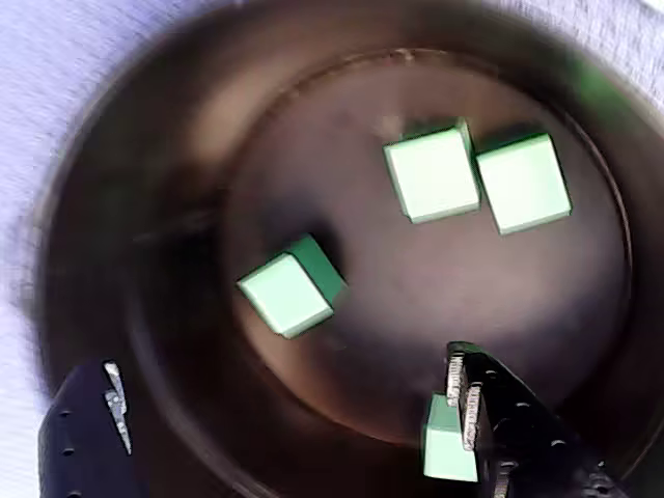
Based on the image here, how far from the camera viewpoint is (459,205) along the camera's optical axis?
19.7cm

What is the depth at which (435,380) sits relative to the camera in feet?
0.778

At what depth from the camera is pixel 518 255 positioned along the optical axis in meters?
0.210

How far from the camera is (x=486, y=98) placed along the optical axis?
0.639 feet

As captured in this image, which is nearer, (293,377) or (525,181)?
(525,181)

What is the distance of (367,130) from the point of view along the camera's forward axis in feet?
0.694

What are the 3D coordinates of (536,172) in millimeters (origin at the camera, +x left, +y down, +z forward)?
(-56, -25, 187)

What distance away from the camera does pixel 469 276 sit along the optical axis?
21.8 cm

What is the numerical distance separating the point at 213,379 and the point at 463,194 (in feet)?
0.461

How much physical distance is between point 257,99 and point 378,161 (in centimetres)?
5.4

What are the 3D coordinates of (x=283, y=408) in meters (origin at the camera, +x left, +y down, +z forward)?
(0.043, 0.077, 0.258)

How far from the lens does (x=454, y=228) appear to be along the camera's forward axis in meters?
0.214

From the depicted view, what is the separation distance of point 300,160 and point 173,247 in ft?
0.223

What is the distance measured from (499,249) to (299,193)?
82mm

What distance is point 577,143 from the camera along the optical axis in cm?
19.0

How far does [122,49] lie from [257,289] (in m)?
0.135

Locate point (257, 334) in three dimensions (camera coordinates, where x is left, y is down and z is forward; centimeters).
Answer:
(5.4, 4.1, 25.8)

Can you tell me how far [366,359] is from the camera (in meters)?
0.245

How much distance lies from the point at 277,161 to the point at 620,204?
0.136m
